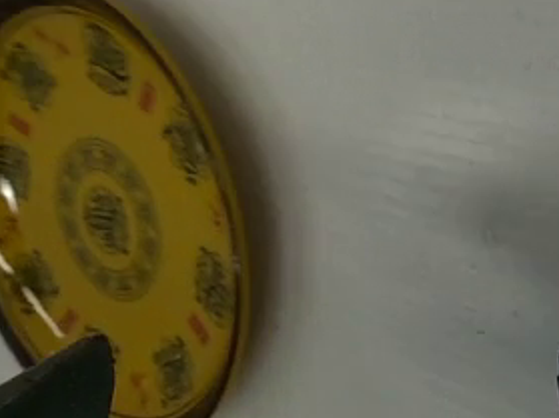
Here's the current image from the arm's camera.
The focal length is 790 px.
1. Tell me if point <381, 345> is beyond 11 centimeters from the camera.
yes
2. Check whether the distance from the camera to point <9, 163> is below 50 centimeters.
yes
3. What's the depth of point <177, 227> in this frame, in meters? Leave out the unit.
0.237
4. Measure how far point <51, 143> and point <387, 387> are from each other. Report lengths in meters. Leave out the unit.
0.142
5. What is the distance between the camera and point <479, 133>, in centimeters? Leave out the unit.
16.7
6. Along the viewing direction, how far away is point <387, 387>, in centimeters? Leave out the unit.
20.1
